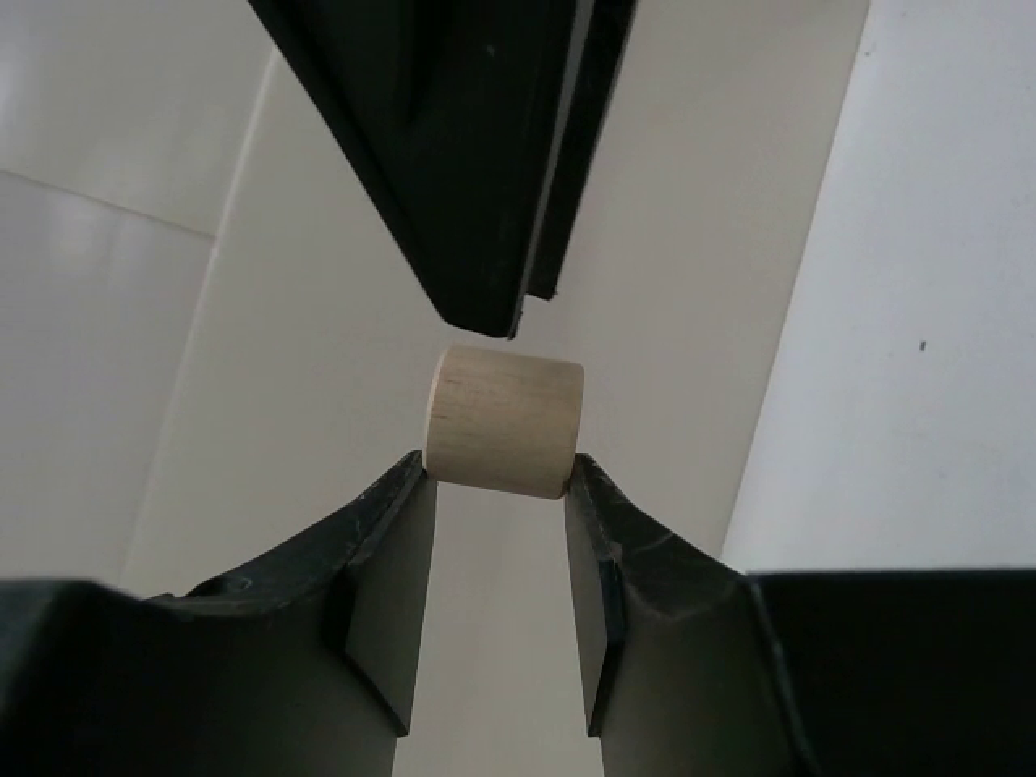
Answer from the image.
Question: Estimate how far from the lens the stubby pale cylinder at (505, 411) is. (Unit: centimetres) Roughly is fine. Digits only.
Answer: 12

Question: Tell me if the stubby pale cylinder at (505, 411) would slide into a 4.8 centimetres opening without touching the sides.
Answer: Yes

